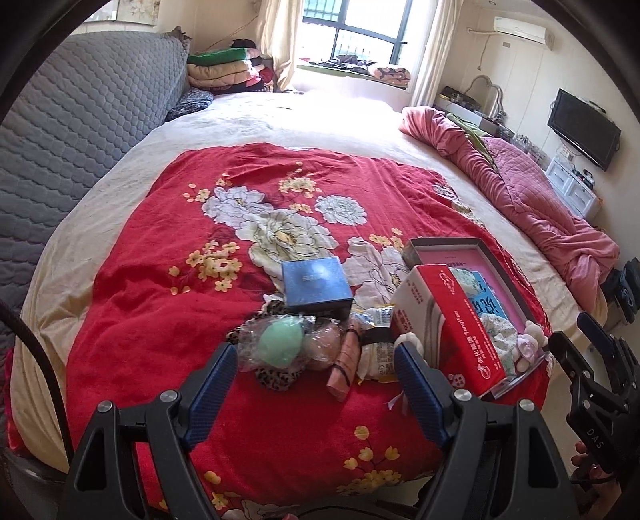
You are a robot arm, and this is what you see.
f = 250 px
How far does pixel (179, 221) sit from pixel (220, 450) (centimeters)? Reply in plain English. The distance from pixel (220, 450) to pixel (179, 221) is 38.1 centimeters.
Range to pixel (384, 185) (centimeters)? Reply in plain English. Measured from the camera, pixel (384, 185) is 60.1 centimeters away.
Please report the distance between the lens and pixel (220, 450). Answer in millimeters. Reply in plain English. Pixel (220, 450) sits 198 millimeters from the camera.
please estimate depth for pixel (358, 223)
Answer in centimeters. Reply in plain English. The estimated depth of pixel (358, 223) from the camera is 46.9 centimeters.
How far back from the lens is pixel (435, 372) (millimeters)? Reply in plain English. Pixel (435, 372) is at a depth of 89 millimeters.
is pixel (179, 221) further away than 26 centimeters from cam yes
